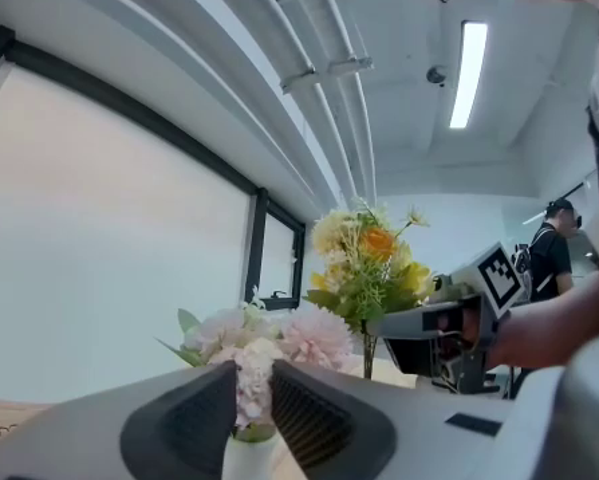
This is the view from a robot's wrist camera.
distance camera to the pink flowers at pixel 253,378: 0.1 m
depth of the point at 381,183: 3.0 m
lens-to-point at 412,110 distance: 2.2 m
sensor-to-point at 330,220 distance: 0.2 m
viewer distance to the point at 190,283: 0.9 m
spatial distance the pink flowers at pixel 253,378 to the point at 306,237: 2.1 m
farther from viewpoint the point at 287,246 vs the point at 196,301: the point at 287,246
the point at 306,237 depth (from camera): 2.2 m
